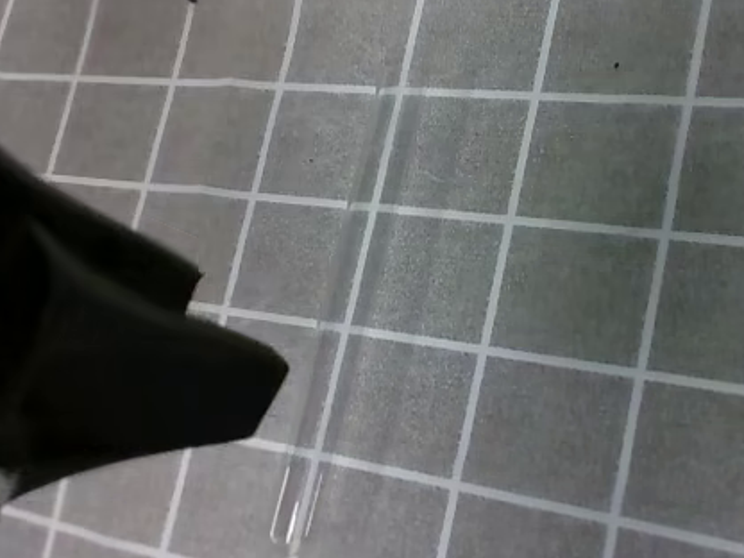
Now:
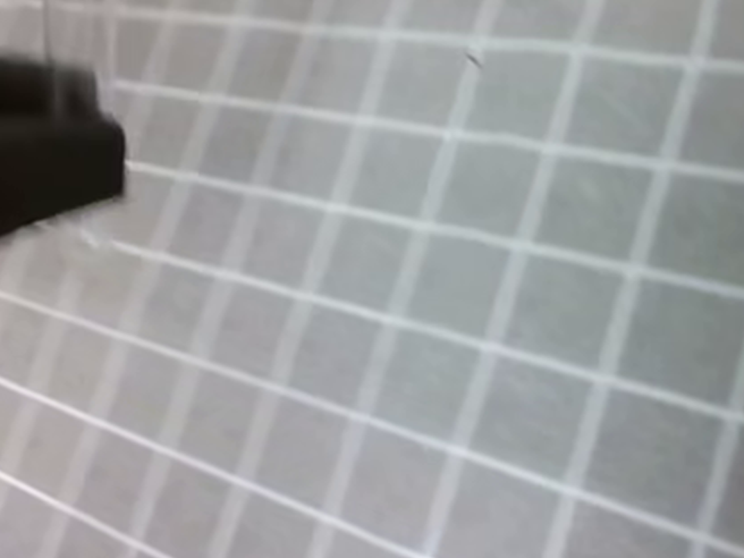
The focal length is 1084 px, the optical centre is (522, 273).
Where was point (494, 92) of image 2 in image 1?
[219, 32]
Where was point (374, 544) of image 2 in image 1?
[118, 551]
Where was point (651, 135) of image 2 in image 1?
[390, 61]
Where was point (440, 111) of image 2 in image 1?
[163, 60]
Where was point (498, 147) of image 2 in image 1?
[227, 92]
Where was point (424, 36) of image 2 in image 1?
out of view
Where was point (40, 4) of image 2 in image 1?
out of view
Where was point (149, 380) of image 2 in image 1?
out of view
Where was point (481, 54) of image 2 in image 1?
out of view
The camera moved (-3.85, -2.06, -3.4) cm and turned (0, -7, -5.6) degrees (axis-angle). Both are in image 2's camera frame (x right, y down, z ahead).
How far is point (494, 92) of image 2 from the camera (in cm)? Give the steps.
Same point in image 1: (219, 32)
Lens distortion: small
Corrected for the turn = (219, 32) rotated by (0, 7, 5.6) degrees = (382, 17)
Parallax in x = 382 - 494 = -112 px
Pixels from centre = 382 - 522 = -140 px
Depth = (focal length * move right - pixels from centre * move ahead) / parallax = (1084 * (-3.85) - (-140) * (-3.4)) / (-112) = (-4173.4 - 476) / (-112) = -4649.4 / (-112) = 41.5 cm
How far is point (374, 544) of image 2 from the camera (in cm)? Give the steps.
Same point in image 1: (118, 551)
Lens distortion: small
Corrected for the turn = (118, 551) rotated by (0, 7, 5.6) degrees = (239, 508)
Parallax in x = 239 - 374 = -135 px
Pixels from centre = 239 - 522 = -283 px
Depth = (focal length * move right - pixels from centre * move ahead) / parallax = (1084 * (-3.85) - (-283) * (-3.4)) / (-135) = (-4173.4 - 962.2) / (-135) = -5135.6 / (-135) = 38.0 cm
